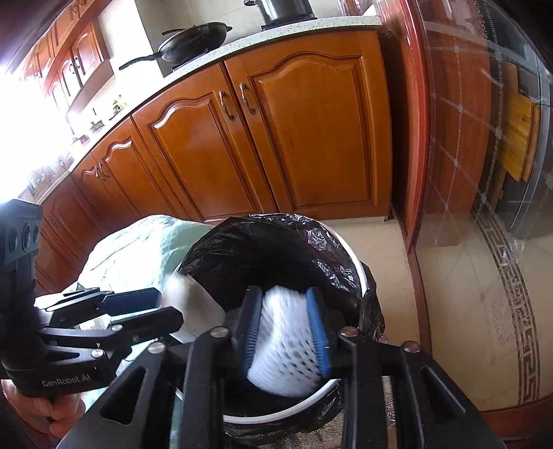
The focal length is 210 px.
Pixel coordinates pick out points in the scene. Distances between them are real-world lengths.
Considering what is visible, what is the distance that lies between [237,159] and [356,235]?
21.87 inches

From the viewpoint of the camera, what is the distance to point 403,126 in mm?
546

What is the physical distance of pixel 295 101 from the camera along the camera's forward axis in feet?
1.760

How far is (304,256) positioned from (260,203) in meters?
0.660

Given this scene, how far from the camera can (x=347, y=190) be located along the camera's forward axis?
2.453ft

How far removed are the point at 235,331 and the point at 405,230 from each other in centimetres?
79.8

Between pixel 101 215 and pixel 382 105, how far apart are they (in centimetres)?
173.0

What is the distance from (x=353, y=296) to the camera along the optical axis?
0.606 ft

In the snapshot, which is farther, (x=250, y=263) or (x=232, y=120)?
(x=232, y=120)

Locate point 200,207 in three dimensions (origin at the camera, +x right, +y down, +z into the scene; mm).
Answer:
(-370, -140, 932)

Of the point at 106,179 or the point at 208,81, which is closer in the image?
the point at 208,81

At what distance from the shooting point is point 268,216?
0.717ft

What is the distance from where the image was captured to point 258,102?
0.553m

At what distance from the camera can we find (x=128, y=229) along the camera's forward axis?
556 mm

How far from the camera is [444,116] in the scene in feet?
0.920

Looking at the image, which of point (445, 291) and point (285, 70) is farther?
point (285, 70)

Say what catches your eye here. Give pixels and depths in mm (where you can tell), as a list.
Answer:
- bin [277,416]: 96 mm
- block [194,304]
- net [285,340]

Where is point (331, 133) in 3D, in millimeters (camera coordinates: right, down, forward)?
(160, -325, 596)
